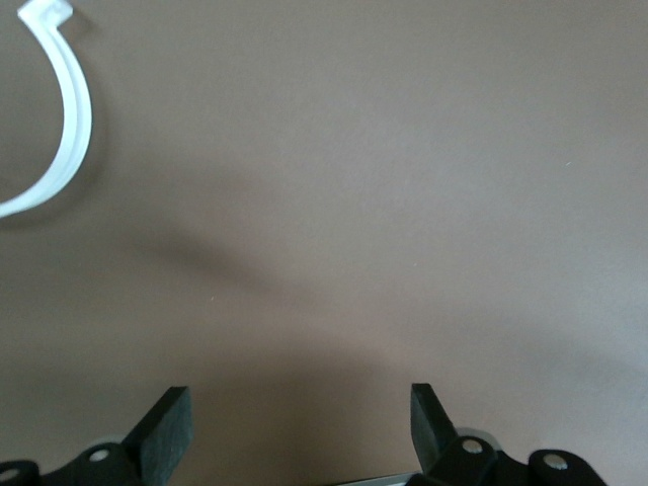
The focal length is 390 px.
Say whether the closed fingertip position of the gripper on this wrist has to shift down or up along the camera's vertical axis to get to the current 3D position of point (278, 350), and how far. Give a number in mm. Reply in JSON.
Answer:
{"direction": "down", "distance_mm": 29}

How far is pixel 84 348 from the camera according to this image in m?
0.319

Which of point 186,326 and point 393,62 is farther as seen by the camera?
point 186,326

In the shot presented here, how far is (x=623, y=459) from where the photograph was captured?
44.7 cm

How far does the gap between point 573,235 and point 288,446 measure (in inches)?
13.32

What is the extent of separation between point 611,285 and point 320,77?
348 mm

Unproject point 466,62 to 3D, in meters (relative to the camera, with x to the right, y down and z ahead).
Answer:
(0.113, -0.150, 0.315)

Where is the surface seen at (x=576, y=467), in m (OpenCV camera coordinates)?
(0.060, 0.053, 0.093)

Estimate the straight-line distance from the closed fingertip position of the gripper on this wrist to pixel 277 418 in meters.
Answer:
0.225

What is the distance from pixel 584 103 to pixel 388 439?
361mm

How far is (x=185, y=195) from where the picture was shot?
304 millimetres

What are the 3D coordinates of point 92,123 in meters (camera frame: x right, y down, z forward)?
(-0.169, -0.090, 0.280)

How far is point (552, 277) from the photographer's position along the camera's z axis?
37.7cm

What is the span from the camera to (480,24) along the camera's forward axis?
31.0 centimetres

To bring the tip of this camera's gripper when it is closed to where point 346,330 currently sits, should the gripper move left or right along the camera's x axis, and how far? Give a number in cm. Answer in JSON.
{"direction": "right", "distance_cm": 2.8}

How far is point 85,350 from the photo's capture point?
0.319 m

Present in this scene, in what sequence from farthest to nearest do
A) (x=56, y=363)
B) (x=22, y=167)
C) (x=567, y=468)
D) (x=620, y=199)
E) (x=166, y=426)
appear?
(x=620, y=199), (x=56, y=363), (x=22, y=167), (x=166, y=426), (x=567, y=468)

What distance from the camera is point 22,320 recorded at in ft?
1.002

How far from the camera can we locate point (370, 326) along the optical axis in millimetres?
357

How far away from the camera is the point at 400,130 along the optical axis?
1.049 ft

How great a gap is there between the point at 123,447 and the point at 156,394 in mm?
258

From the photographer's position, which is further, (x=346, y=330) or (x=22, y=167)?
(x=346, y=330)

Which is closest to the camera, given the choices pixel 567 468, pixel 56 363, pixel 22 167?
pixel 567 468

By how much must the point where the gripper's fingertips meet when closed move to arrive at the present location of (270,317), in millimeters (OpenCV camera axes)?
(-38, -2, 175)

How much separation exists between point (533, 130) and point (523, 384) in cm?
25.2

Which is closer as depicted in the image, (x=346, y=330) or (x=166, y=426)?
(x=166, y=426)

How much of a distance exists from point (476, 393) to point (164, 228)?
1.094ft
